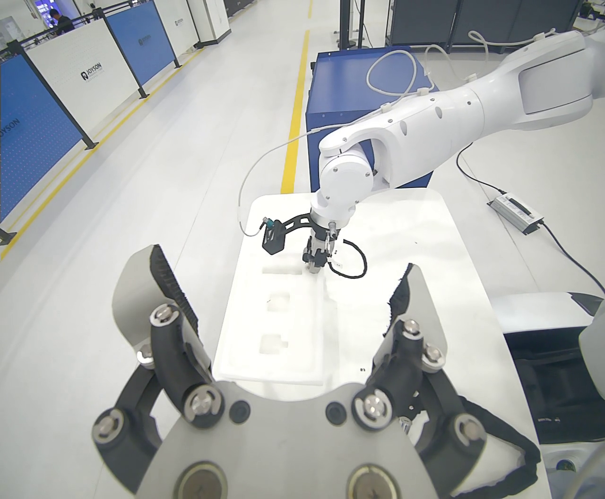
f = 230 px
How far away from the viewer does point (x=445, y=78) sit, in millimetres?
2524

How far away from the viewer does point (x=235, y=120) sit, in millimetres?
2495

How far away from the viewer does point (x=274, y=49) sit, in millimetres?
3994

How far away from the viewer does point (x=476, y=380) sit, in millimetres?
395

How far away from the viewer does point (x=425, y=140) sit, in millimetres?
287

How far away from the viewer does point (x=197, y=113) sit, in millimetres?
2765

